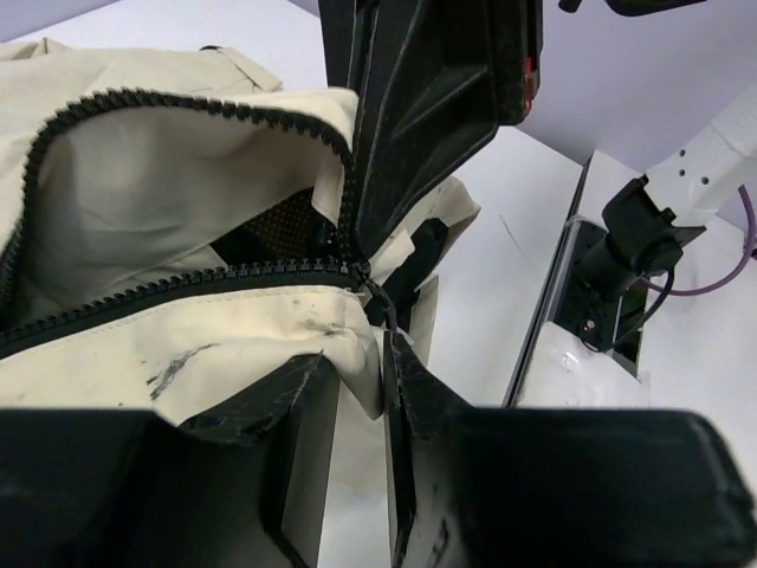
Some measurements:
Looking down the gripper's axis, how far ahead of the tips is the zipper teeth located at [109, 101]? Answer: 2.8cm
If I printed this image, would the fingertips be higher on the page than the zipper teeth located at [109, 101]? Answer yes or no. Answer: No
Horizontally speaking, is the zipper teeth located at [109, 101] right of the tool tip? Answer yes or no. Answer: No
